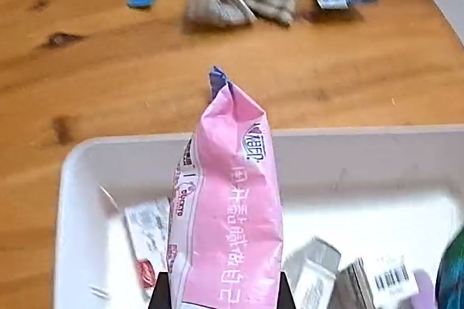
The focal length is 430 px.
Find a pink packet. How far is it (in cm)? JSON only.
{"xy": [226, 215], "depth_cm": 10.9}
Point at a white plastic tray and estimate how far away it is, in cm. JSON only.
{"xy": [365, 190], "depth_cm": 30.0}
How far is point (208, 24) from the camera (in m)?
0.379
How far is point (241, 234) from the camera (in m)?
0.107
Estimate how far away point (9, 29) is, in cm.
39.2
